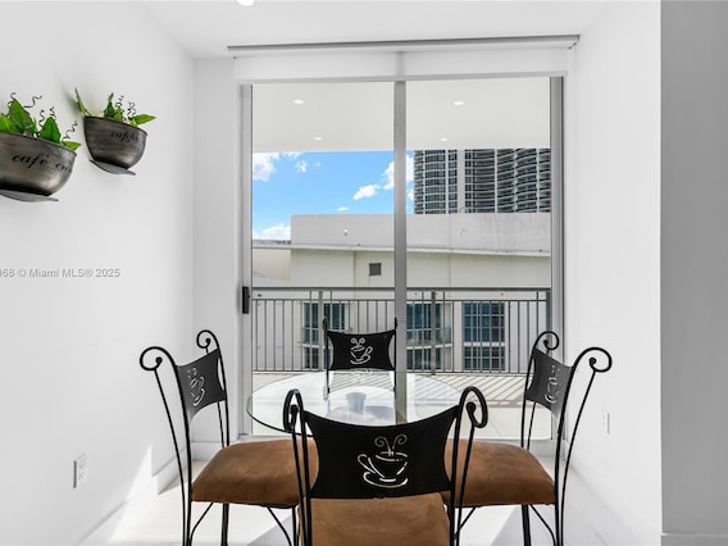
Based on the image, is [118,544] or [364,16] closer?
[118,544]

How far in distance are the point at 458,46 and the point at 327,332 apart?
72.3 inches

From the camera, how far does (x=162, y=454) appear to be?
8.44 ft

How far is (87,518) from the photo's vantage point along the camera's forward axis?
6.37 feet

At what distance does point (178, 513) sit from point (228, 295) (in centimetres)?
123

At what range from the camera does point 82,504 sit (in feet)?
6.25

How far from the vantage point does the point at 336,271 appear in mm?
3151

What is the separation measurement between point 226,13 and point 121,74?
651mm

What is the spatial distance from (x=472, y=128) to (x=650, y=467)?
6.95ft

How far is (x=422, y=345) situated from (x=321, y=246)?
94 cm

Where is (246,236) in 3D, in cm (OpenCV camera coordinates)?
(-77, -24, 308)

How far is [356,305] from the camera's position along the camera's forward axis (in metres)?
3.13

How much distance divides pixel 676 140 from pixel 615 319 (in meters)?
0.87

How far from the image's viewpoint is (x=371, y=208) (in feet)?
10.1

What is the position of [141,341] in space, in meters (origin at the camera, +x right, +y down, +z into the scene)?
(-1.10, 0.34, 2.32)

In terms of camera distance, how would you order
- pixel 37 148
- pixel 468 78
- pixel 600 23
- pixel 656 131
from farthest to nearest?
pixel 468 78
pixel 600 23
pixel 656 131
pixel 37 148

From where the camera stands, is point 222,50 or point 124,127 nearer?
point 124,127

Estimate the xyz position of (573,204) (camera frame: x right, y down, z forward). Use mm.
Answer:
(1275, -417, 2852)

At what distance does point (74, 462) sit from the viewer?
1845 millimetres

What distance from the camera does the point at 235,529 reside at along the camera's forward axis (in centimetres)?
217

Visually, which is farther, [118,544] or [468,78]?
[468,78]

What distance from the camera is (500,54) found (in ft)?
9.31

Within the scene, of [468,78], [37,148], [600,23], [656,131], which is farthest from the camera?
[468,78]
